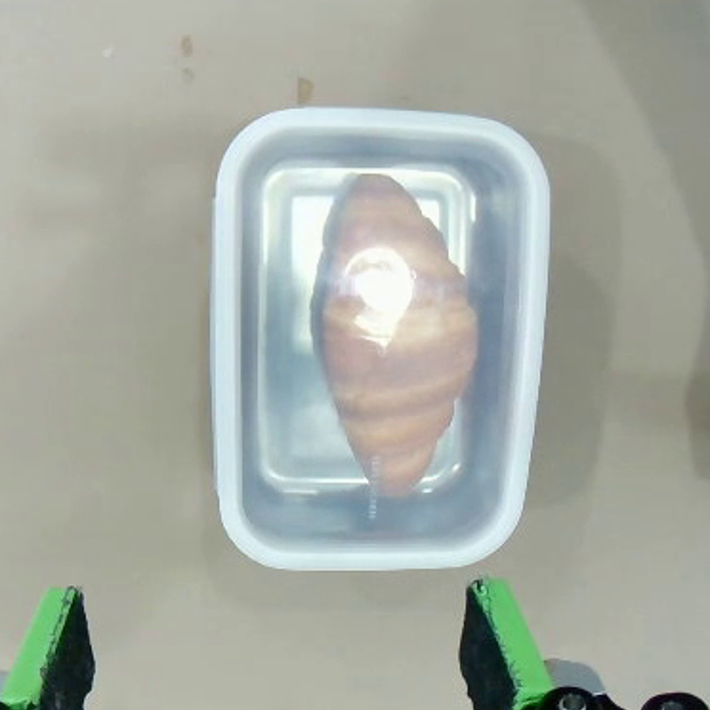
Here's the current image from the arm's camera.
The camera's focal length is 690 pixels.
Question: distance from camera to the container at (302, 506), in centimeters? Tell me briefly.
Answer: The container at (302, 506) has a depth from the camera of 35.1cm.

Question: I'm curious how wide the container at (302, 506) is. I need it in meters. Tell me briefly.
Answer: The width across the container at (302, 506) works out to 0.139m.

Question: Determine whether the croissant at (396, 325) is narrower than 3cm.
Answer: No

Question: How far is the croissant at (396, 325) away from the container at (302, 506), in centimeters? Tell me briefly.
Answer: Measured point to point, the croissant at (396, 325) and the container at (302, 506) are 11.5cm apart.

